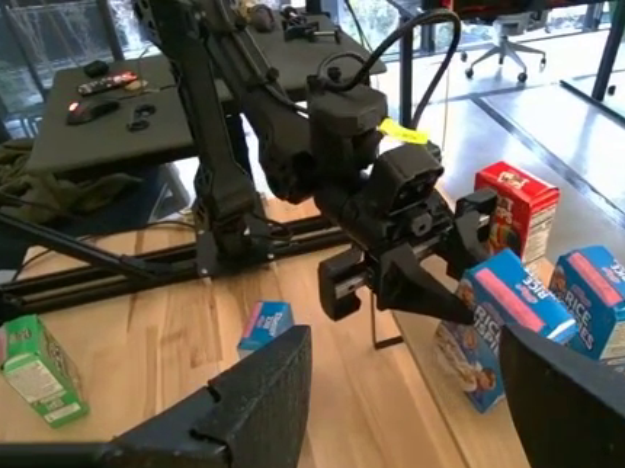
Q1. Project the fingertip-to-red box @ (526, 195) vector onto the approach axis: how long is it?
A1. It's 34.7 cm.

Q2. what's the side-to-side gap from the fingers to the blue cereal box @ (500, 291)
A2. Just about 7.6 cm to the right.

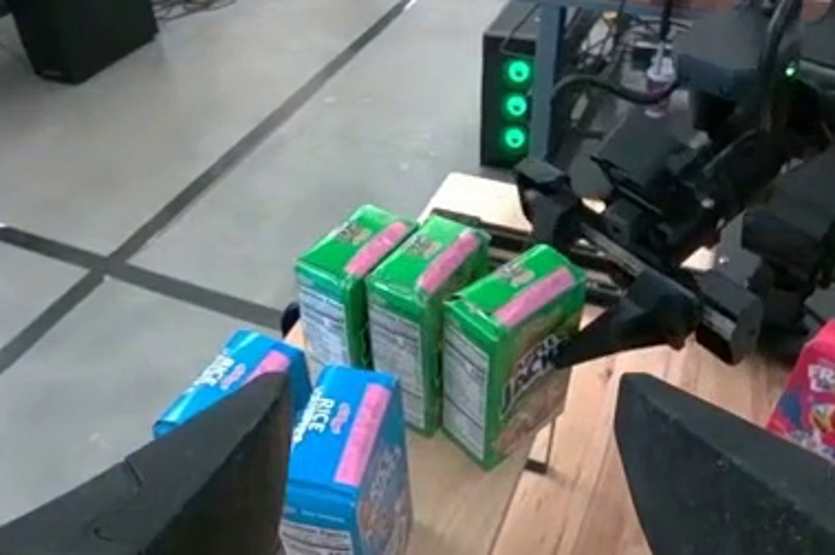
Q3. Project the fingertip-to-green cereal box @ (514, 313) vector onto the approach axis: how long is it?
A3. It's 24.7 cm.

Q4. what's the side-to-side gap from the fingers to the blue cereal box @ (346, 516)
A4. Just about 3.2 cm to the left.

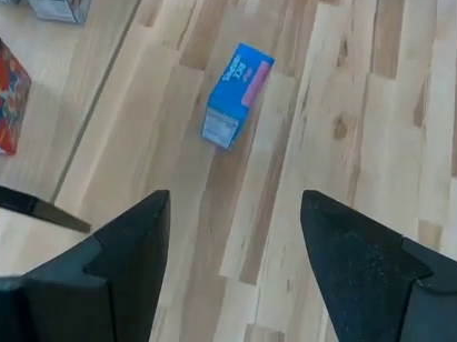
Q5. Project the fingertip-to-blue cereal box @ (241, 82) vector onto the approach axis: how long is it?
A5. It's 25.8 cm.

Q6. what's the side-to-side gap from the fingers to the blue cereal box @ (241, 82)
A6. Just about 2.2 cm to the right.

